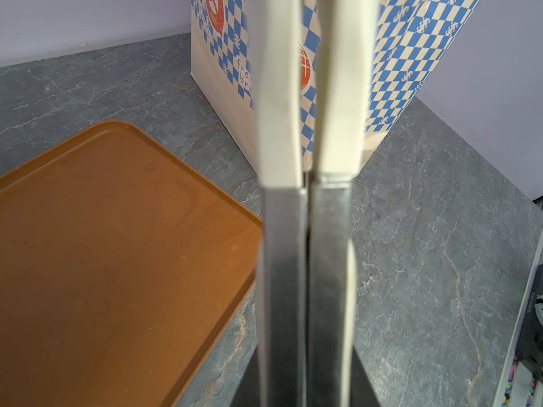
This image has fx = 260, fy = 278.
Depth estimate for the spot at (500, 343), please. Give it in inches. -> Approx. 13.3 in.
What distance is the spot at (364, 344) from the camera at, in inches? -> Approx. 11.8 in.
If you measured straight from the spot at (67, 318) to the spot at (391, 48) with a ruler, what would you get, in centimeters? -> Approx. 36.2 cm.
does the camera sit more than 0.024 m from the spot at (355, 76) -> Yes.
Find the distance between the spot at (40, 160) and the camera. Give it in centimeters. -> Approx. 31.8 cm.
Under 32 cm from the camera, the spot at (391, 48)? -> Yes.
